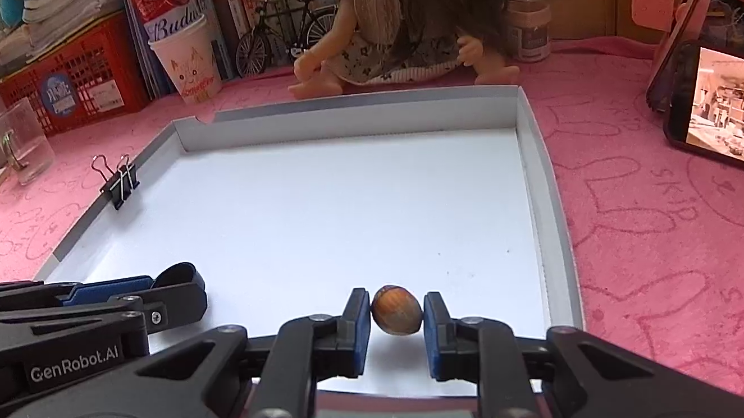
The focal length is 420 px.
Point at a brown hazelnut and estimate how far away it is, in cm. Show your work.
Position in the image: (396, 311)
Edges: (396, 285), (396, 335)
Span in the image = 335 - 285 = 50 px
Actual span: about 1.8 cm
Depth = focal length * actual span / span in the image = 420 * 1.8 / 50 = 15.1 cm
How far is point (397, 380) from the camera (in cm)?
16.3
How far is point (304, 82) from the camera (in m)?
0.387
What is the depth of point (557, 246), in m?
0.176
